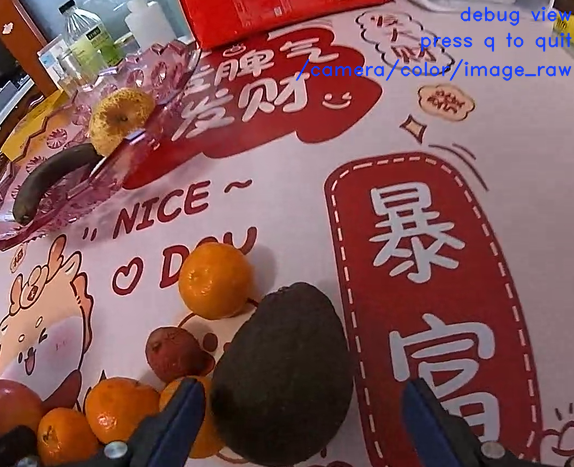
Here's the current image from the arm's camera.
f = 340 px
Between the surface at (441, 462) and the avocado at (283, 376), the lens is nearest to the surface at (441, 462).
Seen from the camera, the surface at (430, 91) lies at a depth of 25.7 centimetres.
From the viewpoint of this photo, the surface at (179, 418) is 8.4 centimetres away.
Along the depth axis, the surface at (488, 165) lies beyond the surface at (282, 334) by 8.1 centimetres.
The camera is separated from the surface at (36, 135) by 32.6 centimetres.
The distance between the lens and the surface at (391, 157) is 22.1 centimetres.
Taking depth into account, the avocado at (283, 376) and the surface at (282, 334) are 1.6 centimetres apart.
